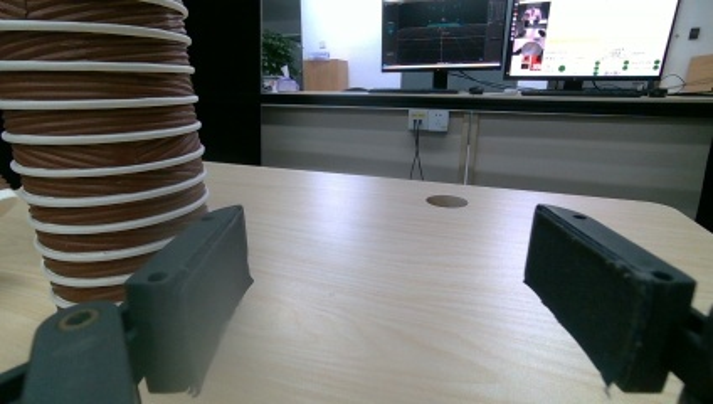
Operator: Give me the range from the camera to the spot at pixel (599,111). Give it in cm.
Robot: About 124.7 cm from the camera.
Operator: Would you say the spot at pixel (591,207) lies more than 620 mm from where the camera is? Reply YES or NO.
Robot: NO
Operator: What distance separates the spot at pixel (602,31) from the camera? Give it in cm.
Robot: The spot at pixel (602,31) sits about 144.6 cm away.
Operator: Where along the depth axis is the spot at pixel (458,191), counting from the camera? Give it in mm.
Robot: Close to 482 mm.
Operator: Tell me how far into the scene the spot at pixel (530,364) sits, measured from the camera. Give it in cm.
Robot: 18.4 cm from the camera.
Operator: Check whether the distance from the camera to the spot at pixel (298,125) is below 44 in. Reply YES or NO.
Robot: NO
